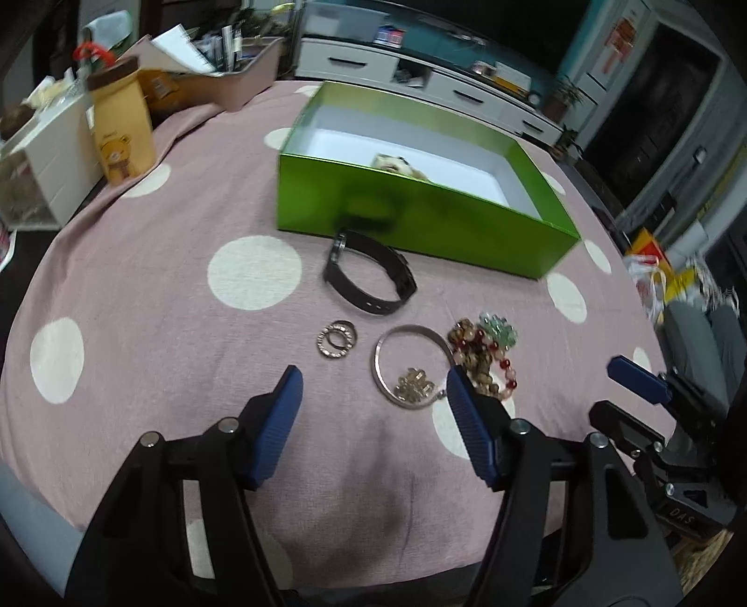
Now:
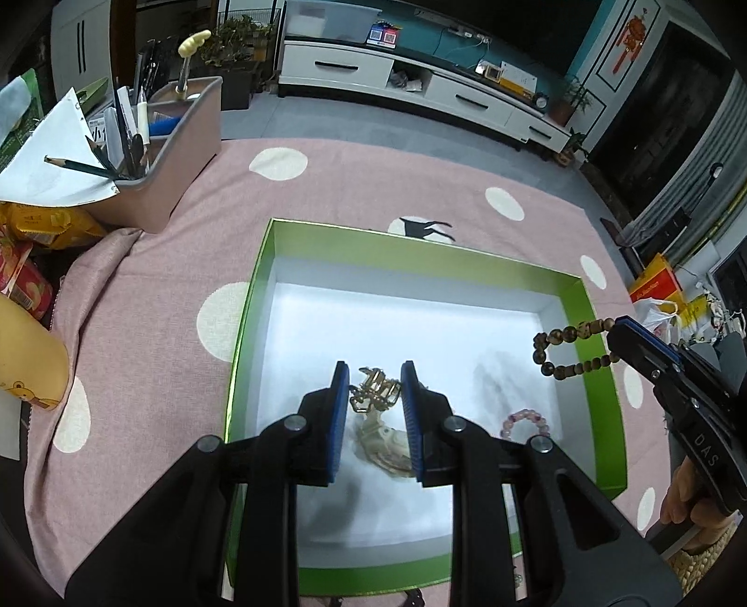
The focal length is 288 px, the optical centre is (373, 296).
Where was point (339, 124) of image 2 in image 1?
hidden
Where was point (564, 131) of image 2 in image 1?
[556, 126]
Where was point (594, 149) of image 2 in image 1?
[588, 146]
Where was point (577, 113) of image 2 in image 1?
[569, 110]
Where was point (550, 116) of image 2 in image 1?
[542, 111]
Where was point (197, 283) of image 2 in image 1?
[266, 127]
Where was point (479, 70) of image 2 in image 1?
[475, 69]
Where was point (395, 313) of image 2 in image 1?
[390, 148]
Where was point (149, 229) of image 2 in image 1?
[230, 109]
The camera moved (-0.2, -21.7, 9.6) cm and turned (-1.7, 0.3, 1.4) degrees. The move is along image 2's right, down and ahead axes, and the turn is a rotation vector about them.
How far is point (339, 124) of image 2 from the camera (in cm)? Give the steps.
Match in image 1: hidden, so can't triangulate
Depth ≈ 124.4 cm
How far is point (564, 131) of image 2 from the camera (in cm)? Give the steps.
Match in image 1: (556, 126)
Lens distortion: too large to triangulate
Depth ≈ 152.4 cm
